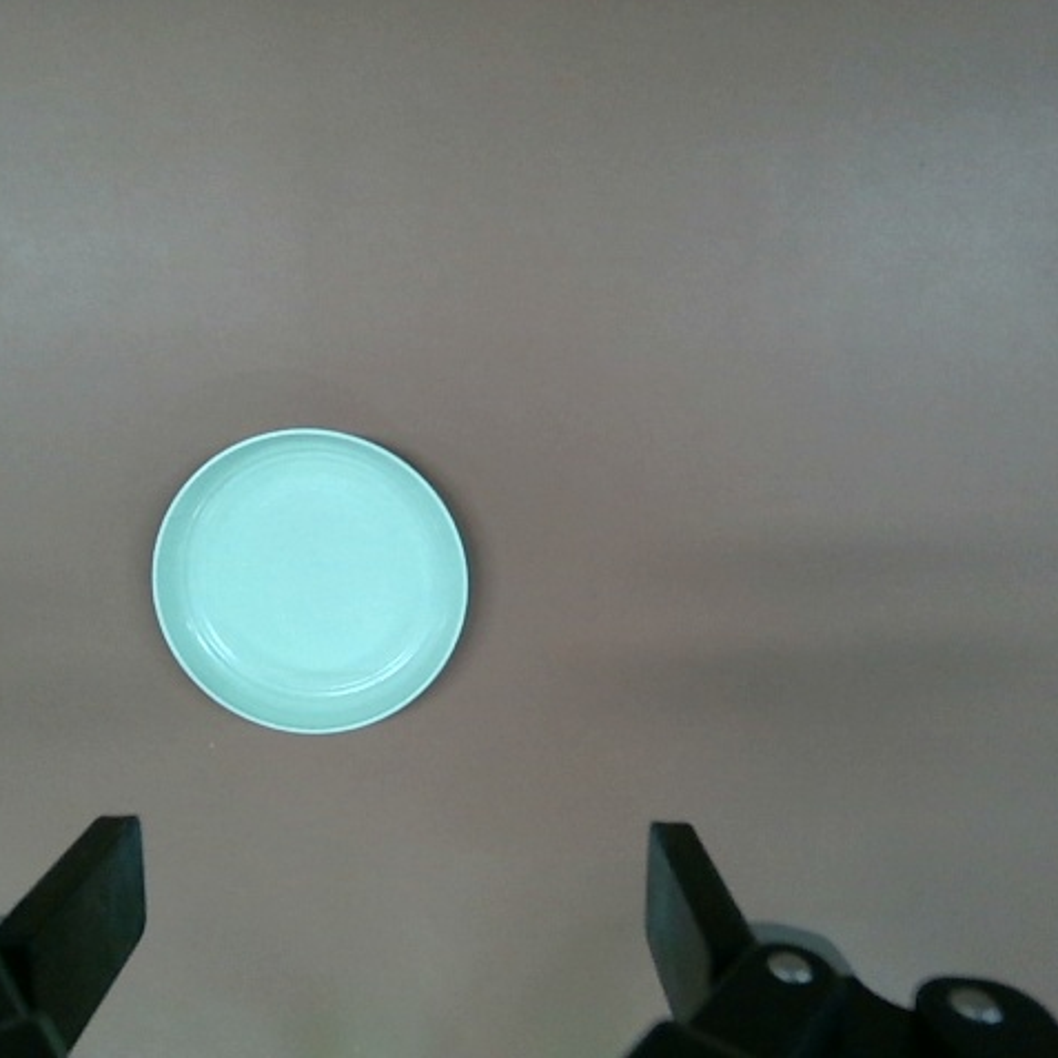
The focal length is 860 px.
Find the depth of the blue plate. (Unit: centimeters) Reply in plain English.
In this image, the depth of the blue plate is roughly 55.9 centimeters.
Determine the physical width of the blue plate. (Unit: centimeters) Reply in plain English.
The physical width of the blue plate comes out to 19.8 centimeters.
